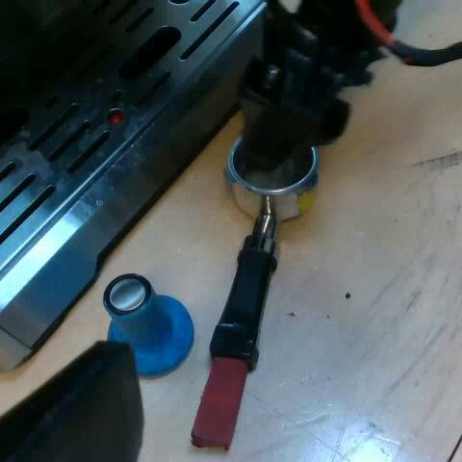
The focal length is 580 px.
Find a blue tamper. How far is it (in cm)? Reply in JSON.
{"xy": [148, 322], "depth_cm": 31.3}
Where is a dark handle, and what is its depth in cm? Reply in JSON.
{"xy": [244, 299], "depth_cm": 35.1}
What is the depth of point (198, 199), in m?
0.412
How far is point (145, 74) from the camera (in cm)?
39.1
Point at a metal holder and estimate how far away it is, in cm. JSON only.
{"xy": [271, 183], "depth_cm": 37.5}
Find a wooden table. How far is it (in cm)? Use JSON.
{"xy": [447, 241], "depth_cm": 40.1}
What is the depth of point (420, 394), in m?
0.350
